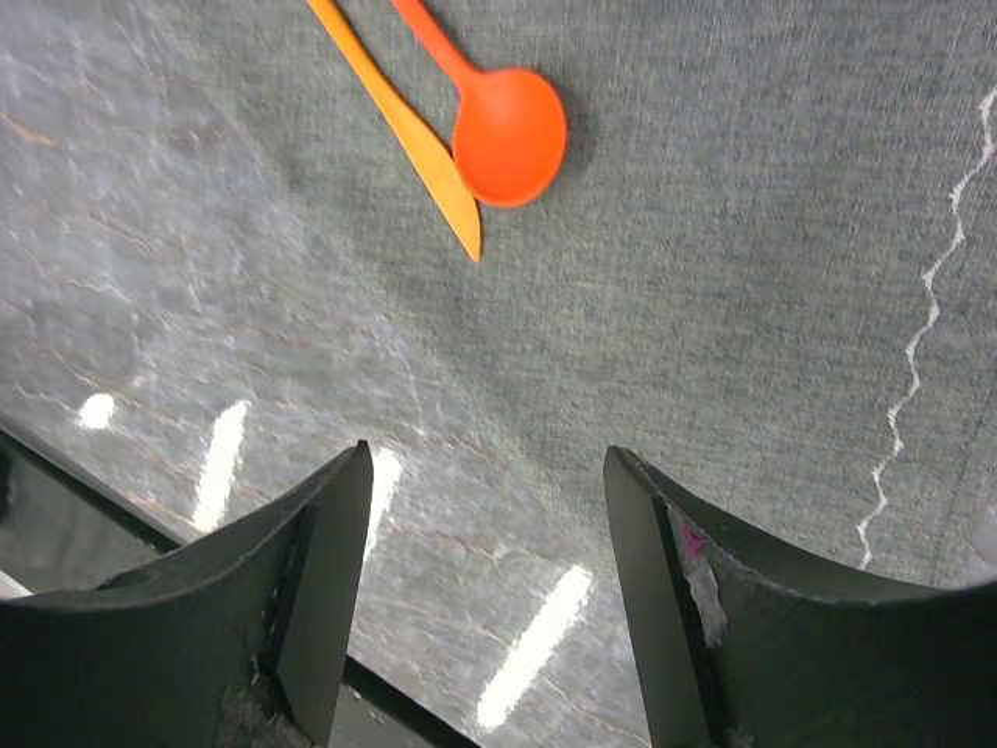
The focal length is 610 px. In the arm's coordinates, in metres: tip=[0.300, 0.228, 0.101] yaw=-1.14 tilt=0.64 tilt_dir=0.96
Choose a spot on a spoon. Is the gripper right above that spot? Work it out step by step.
Spoon: at (510, 131)
Where the gripper would land: (572, 357)
Gap right in the image ≈ -0.020 m
Gap up in the image ≈ 0.079 m
Image right, in the arm's axes = (cos(yaw), sin(yaw)) = (cos(-1.14), sin(-1.14)) = (0.418, -0.909)
Image up, in the arm's axes = (-sin(yaw), cos(yaw)) = (0.909, 0.418)
Move = gap right * image right + gap up * image up = -0.020 * (0.418, -0.909) + 0.079 * (0.909, 0.418) = (0.063, 0.051) m
New position = tip + move = (0.300, 0.228) + (0.063, 0.051) = (0.363, 0.279) m
Length of the move = sqrt(0.063^2 + 0.051^2) = 0.081 m
Lined up (within 0.02 m)? 0.081 >= 0.02, so no
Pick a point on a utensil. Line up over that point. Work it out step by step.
Utensil: at (430, 159)
Where the gripper would land: (572, 357)
Gap right in the image ≈ -0.053 m
Gap up in the image ≈ 0.071 m
Image right, in the arm's axes = (cos(yaw), sin(yaw)) = (cos(-1.14), sin(-1.14)) = (0.418, -0.909)
Image up, in the arm's axes = (-sin(yaw), cos(yaw)) = (0.909, 0.418)
Move = gap right * image right + gap up * image up = -0.053 * (0.418, -0.909) + 0.071 * (0.909, 0.418) = (0.042, 0.078) m
New position = tip + move = (0.300, 0.228) + (0.042, 0.078) = (0.342, 0.306) m
Length of the move = sqrt(0.042^2 + 0.078^2) = 0.089 m
Lined up before the move (within 0.02 m)? 0.089 >= 0.02, so no
